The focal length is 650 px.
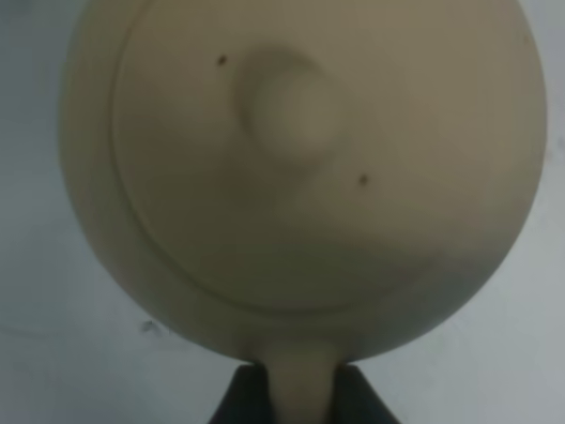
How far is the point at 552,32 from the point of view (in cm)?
24.2

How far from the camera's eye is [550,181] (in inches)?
10.15

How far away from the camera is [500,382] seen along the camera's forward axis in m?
0.29

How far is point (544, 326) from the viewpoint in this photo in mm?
282

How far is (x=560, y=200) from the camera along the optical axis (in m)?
0.26
